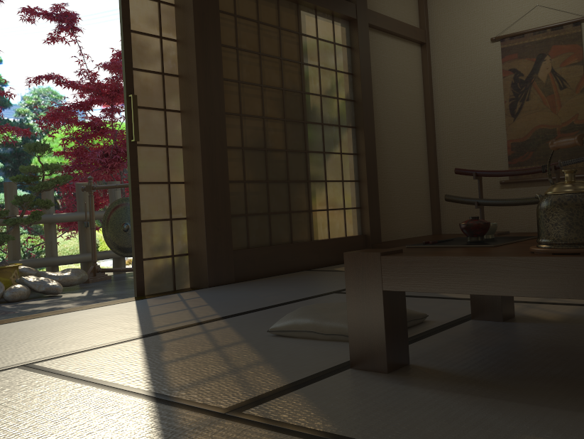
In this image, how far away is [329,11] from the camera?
18.1 feet

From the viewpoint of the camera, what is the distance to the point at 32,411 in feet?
5.41

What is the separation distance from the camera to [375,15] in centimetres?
606

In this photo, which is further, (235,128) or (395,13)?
(395,13)

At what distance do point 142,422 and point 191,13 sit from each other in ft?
10.9

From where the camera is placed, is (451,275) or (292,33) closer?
(451,275)

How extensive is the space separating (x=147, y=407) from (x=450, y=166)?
5.69 meters

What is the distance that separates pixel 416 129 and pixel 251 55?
2.57 meters

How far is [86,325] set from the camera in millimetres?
2958

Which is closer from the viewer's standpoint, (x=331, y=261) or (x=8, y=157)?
(x=331, y=261)

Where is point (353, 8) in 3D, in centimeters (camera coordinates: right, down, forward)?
(56, -194, 576)

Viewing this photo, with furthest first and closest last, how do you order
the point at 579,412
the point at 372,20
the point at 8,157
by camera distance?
the point at 8,157, the point at 372,20, the point at 579,412

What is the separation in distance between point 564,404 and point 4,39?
32.9ft

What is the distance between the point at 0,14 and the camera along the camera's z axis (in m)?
9.51

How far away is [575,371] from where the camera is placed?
5.79 feet

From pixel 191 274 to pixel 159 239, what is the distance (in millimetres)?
349

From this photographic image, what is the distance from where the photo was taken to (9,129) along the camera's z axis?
21.2 ft

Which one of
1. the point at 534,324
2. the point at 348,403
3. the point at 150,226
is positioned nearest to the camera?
the point at 348,403

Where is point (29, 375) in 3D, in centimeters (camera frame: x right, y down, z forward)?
(-85, 51, 204)

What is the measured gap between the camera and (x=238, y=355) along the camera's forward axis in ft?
7.13

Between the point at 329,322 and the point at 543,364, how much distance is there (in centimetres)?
78

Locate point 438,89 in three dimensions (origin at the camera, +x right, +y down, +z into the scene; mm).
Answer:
(1603, -1422, 6864)

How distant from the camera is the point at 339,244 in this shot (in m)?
5.52
